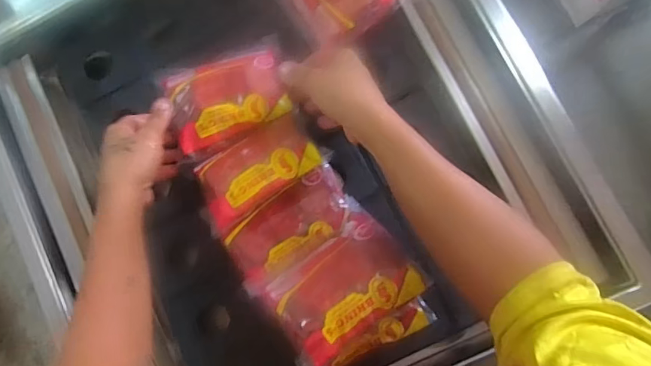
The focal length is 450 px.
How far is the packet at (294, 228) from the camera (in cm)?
46.0
